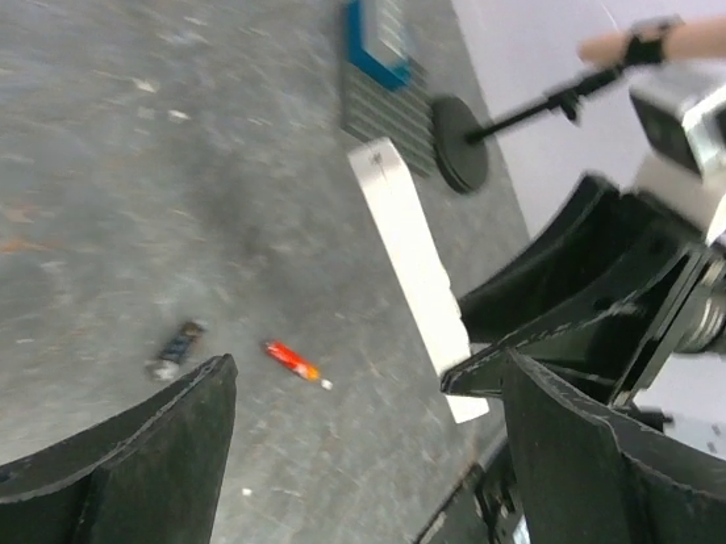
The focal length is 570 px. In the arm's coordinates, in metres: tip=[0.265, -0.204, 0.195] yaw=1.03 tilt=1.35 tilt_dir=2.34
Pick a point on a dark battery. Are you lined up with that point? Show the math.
Dark battery: pixel (165, 367)
Where the gripper would land if lowered straight down: (68, 430)
Error right in the picture ≈ 0.041 m
Error up in the picture ≈ 0.038 m
Picture right, in the arm's axes = (cos(yaw), sin(yaw)) = (cos(1.03), sin(1.03)) = (0.515, 0.857)
Picture up, in the arm's axes = (-sin(yaw), cos(yaw)) = (-0.857, 0.515)
Move = error right × picture right + error up × picture up = 0.041 × (0.515, 0.857) + 0.038 × (-0.857, 0.515) = (-0.011, 0.055) m
New position = tip + move = (0.265, -0.204) + (-0.011, 0.055) = (0.254, -0.149) m
Length of the move = √((-0.011)² + 0.055²) = 0.056 m
Lined up (within 0.02 m)? 0.056 ≥ 0.02, so no
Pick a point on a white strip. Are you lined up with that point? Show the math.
White strip: pixel (378, 163)
Where the gripper would land if lowered straight down: (68, 430)
Error right in the picture ≈ 0.037 m
Error up in the picture ≈ 0.094 m
Picture right, in the arm's axes = (cos(yaw), sin(yaw)) = (cos(1.03), sin(1.03)) = (0.515, 0.857)
Picture up, in the arm's axes = (-sin(yaw), cos(yaw)) = (-0.857, 0.515)
Move = error right × picture right + error up × picture up = 0.037 × (0.515, 0.857) + 0.094 × (-0.857, 0.515) = (-0.062, 0.080) m
New position = tip + move = (0.265, -0.204) + (-0.062, 0.080) = (0.203, -0.124) m
Length of the move = √((-0.062)² + 0.080²) = 0.101 m
Lined up (within 0.02 m)? 0.101 ≥ 0.02, so no
